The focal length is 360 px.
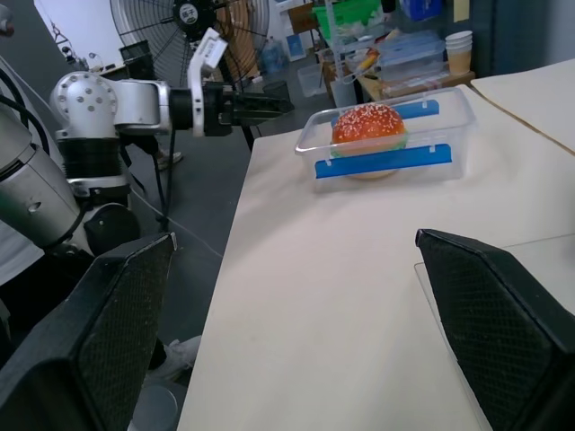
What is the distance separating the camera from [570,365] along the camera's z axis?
0.054 meters

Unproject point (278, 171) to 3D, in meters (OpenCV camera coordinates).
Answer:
(-0.005, -0.063, 0.522)

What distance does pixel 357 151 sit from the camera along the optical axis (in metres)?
0.385

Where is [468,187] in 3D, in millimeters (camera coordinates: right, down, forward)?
(195, -28, 366)

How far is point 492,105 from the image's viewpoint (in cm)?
50.5

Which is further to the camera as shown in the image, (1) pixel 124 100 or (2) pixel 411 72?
(2) pixel 411 72

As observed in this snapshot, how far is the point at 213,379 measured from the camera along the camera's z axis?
0.263 metres

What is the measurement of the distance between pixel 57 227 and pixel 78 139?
0.305 ft

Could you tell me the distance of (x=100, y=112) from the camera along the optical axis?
0.373 meters

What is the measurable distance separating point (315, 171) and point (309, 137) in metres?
0.055

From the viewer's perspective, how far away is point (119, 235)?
0.388 metres

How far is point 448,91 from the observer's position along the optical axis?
0.447m

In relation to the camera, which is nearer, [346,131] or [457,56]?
[346,131]

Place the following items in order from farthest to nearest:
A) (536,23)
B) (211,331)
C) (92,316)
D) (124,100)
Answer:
(536,23), (124,100), (211,331), (92,316)

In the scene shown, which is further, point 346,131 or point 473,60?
point 473,60

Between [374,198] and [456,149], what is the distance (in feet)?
0.321

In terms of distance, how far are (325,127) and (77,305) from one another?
1.439ft

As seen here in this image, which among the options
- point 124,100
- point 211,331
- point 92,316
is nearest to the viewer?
point 92,316

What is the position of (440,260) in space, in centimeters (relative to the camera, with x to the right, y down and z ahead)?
(4.0, 1.2, 8.9)

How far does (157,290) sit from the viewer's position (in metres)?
0.086

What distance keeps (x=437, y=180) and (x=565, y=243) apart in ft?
0.482

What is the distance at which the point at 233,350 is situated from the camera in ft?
0.919

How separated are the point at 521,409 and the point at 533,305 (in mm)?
19
